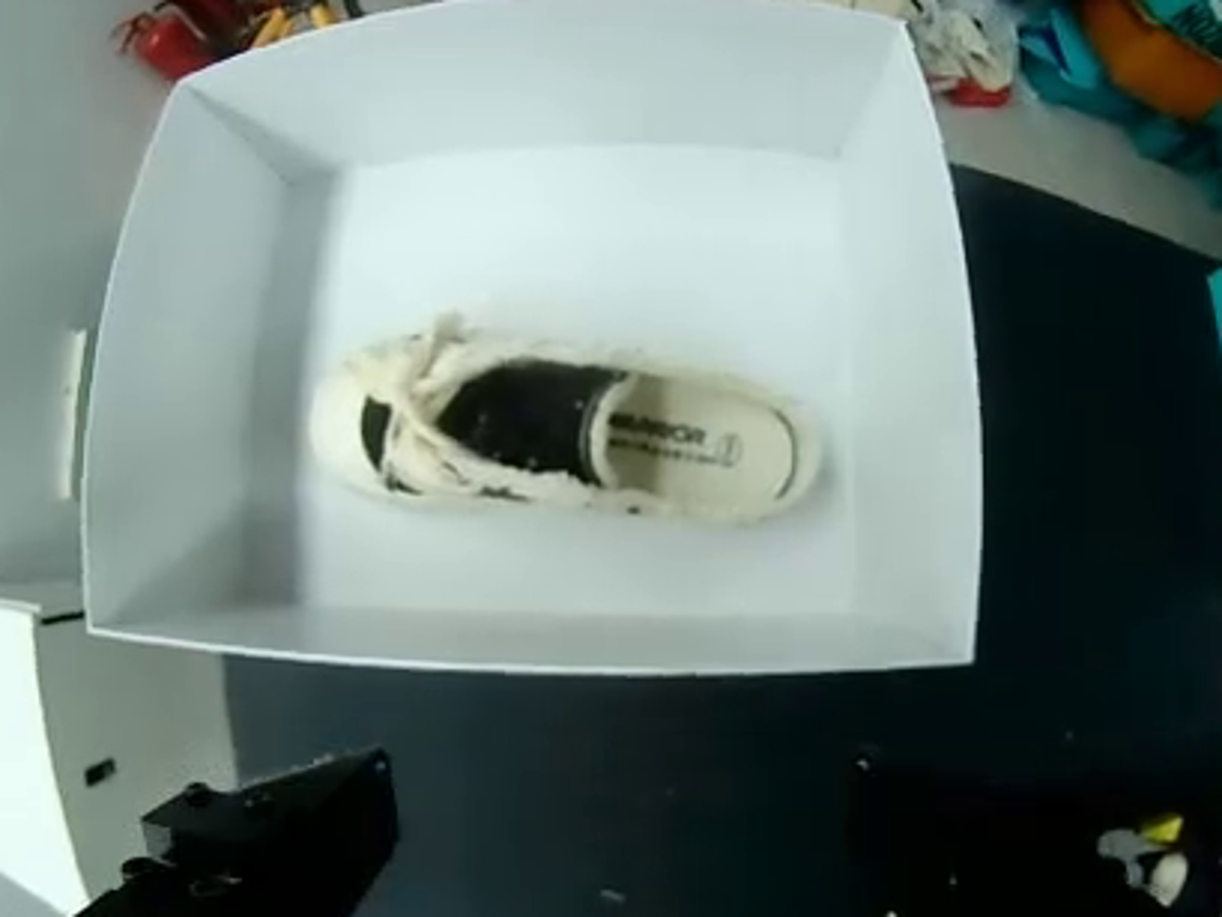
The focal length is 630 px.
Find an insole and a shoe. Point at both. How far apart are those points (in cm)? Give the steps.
Insole: pixel (691, 443), depth ≈ 31.8 cm
Shoe: pixel (458, 413), depth ≈ 28.9 cm
Difference across the image ≈ 11.4 cm
Depth difference = 31.8 - 28.9 = 2.9 cm
Distance = sqrt(difference across the image^2 + depth difference^2) = sqrt(11.4^2 + 2.9^2) = 11.8 cm
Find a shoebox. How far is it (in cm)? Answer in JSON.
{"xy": [724, 198], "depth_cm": 33.7}
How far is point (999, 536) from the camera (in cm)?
34.1
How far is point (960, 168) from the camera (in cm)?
33.6
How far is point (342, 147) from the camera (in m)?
0.32
